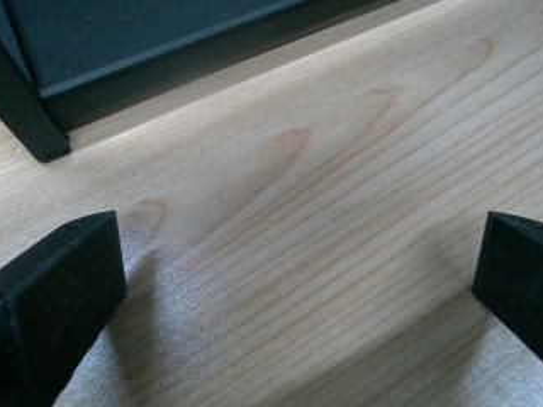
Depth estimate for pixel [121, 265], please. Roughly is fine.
Maybe 9 centimetres.
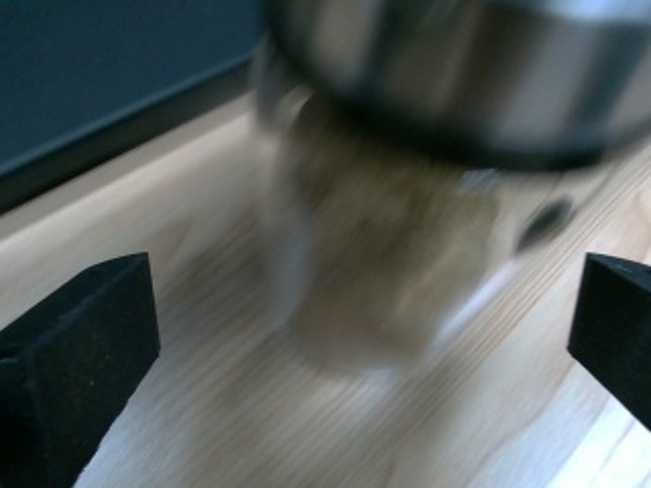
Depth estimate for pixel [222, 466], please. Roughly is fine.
Maybe 12 centimetres.
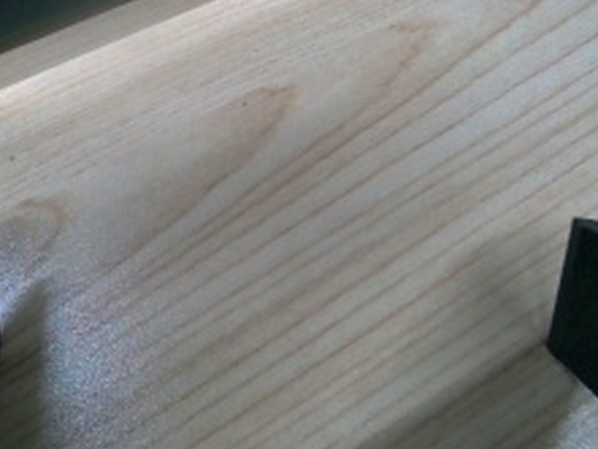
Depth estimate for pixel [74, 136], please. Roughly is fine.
Maybe 14 centimetres.
